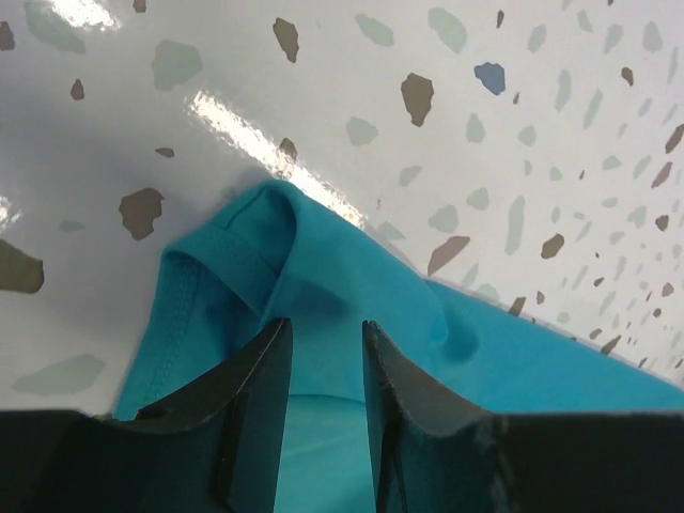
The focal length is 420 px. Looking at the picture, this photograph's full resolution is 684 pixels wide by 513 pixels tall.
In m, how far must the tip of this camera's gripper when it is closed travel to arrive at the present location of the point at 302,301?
0.01

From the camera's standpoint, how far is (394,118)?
16.0 cm

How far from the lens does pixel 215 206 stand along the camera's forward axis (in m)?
0.14

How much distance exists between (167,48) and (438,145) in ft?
0.35

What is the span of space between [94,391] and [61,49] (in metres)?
0.11

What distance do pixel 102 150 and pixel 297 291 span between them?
7.6 centimetres

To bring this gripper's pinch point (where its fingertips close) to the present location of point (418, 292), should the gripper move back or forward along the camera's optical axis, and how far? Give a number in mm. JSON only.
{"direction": "forward", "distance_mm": 33}

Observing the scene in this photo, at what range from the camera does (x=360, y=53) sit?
14.5 cm

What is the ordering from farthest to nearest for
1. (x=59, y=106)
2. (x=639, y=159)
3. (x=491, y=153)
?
(x=639, y=159) > (x=491, y=153) > (x=59, y=106)

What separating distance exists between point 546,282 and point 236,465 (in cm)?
22.6

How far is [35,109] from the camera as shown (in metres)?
0.11

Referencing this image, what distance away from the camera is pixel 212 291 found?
145 mm

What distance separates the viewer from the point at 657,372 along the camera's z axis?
38.8 cm

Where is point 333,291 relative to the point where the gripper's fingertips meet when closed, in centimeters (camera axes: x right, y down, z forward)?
(0.2, -1.2, 1.1)

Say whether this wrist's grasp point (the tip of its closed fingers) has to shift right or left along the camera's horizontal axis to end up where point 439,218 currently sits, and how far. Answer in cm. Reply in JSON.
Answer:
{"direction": "right", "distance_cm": 4.9}

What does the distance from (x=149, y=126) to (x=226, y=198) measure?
3.2 centimetres

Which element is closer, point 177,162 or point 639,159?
point 177,162

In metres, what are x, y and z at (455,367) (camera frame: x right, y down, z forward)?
(0.054, 0.055, 0.212)

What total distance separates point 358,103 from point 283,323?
3.26 inches

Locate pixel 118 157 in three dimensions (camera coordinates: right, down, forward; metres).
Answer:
(-0.068, -0.030, 0.122)

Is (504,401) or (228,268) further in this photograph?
(504,401)

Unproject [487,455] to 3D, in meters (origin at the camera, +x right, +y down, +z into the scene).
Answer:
(0.011, 0.016, 0.033)

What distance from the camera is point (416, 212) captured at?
0.18m

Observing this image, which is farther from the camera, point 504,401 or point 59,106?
point 504,401

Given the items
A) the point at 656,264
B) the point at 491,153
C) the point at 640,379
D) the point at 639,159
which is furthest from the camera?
the point at 640,379

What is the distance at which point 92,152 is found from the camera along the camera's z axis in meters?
0.12

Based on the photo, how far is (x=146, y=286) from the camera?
13.9cm
